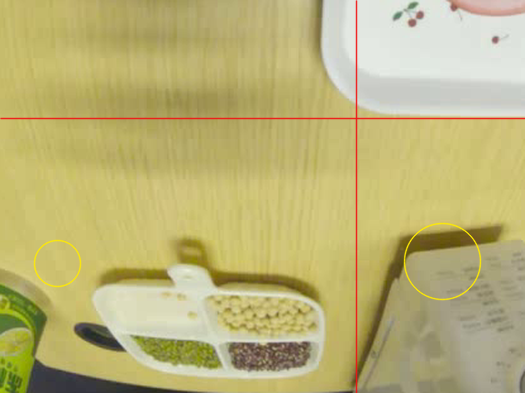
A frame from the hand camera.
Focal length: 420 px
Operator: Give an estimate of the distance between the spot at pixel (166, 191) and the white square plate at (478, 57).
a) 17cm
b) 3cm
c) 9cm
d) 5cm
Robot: a
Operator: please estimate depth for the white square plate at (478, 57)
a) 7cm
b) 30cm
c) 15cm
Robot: c
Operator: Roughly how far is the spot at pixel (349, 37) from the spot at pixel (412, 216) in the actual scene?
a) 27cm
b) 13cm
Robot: b
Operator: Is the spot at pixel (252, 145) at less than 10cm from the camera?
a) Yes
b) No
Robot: b
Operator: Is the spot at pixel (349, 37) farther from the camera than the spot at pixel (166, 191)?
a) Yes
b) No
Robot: b
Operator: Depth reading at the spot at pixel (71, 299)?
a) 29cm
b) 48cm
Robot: a
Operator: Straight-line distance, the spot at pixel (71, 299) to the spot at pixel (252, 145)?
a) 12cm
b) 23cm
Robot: b
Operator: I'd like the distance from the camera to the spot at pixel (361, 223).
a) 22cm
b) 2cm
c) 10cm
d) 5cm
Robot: a
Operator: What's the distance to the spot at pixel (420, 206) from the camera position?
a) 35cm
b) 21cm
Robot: b
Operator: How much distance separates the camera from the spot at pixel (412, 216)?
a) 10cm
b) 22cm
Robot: b
